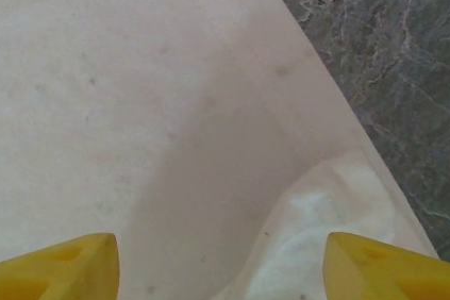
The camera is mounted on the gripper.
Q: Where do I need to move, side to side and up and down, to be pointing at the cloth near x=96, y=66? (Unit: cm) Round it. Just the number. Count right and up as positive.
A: -4, 3
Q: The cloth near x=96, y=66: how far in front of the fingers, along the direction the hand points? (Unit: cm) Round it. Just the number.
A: 5
